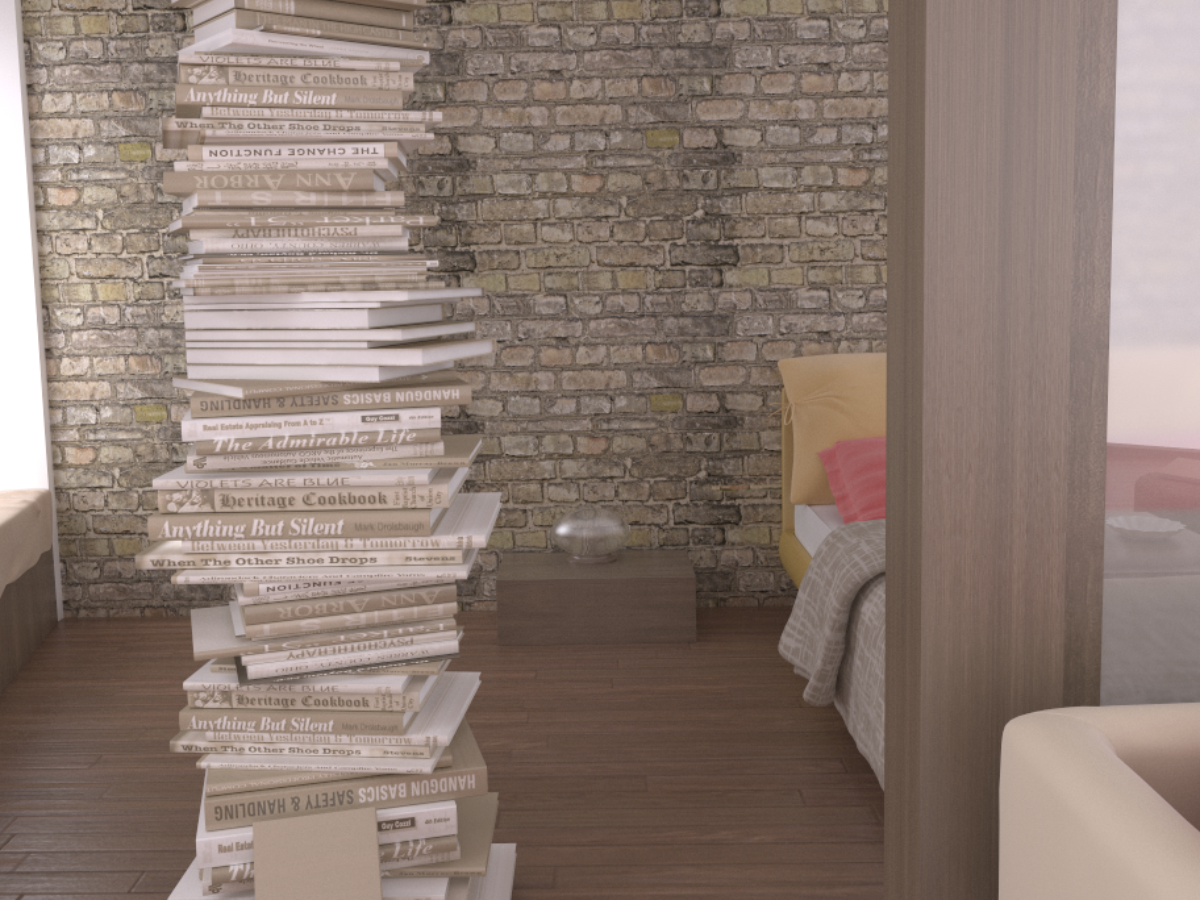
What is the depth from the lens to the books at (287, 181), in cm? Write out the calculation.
Edges: (162, 184), (381, 177)
Actual size across the view ~ 42.8 cm
Size in the image = sqrt((381 - 162)**2 + (184 - 177)**2) = 219 px
Focal length ~ 1170 px
Distance from the camera = focal length * actual size / size in the image = 1170 * 42.8 / 219 = 228.7 cm
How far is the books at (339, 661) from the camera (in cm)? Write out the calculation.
Edges: (247, 673), (458, 645)
Actual size across the view ~ 43.1 cm
Size in the image = sqrt((458 - 247)**2 + (673 - 645)**2) = 213 px
Distance from the camera = focal length * actual size / size in the image = 1170 * 43.1 / 213 = 236.7 cm
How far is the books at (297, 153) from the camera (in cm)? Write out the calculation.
Edges: (187, 146), (406, 157)
Actual size across the view ~ 42.8 cm
Size in the image = sqrt((406 - 187)**2 + (157 - 146)**2) = 219 px
Distance from the camera = focal length * actual size / size in the image = 1170 * 42.8 / 219 = 228.7 cm
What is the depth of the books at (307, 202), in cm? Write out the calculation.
Edges: (182, 201), (404, 196)
Actual size across the view ~ 43.5 cm
Size in the image = sqrt((404 - 182)**2 + (201 - 196)**2) = 222 px
Distance from the camera = focal length * actual size / size in the image = 1170 * 43.5 / 222 = 229.3 cm
